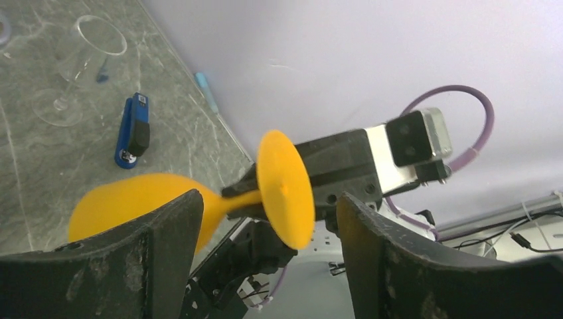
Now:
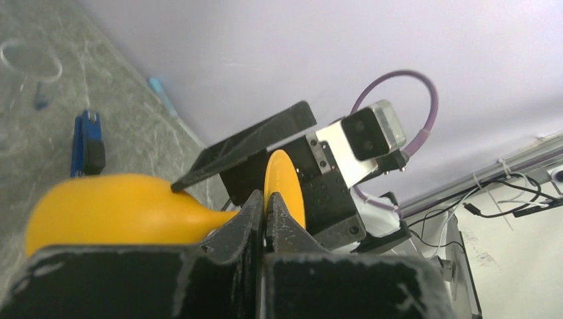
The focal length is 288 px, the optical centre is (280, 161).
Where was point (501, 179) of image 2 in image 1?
[557, 212]
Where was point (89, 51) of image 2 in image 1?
[146, 41]
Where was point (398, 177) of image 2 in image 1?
[435, 197]
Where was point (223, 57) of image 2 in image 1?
[270, 58]
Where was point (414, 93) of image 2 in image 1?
[467, 109]
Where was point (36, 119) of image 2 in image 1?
[92, 96]
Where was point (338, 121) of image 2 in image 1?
moved
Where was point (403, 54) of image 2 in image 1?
[458, 69]
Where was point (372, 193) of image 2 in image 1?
[405, 209]
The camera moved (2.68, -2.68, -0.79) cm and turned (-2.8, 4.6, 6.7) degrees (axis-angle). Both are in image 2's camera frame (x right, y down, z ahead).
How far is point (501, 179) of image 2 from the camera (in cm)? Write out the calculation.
Same point in image 1: (557, 212)
Lens distortion: small
With the camera's turn undone = (557, 212) rotated by (2.8, -4.6, -6.7) degrees = (517, 166)
Disparity in x = 517 - 501 = 16 px
Pixels from centre = 517 - 280 = 237 px
Depth = (focal length × move right - pixels from centre × move ahead) / disparity = (288 × 2.68 - 237 × (-0.79)) / 16 = (771.84 - (-187.23)) / 16 = 959.07 / 16 = 59.9 cm
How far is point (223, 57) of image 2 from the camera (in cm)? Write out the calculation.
Same point in image 1: (270, 58)
Lens distortion: small
With the camera's turn undone = (270, 58) rotated by (2.8, -4.6, -6.7) degrees = (233, 44)
Disparity in y = 44 - 57 = -13 px
Pixels from centre = 44 - 161 = -117 px
Depth = (focal length × move down - pixels from centre × move ahead) / disparity = (288 × (-2.68) - (-117) × (-0.79)) / (-13) = (-771.84 - 92.43) / (-13) = -864.27 / (-13) = 66.5 cm
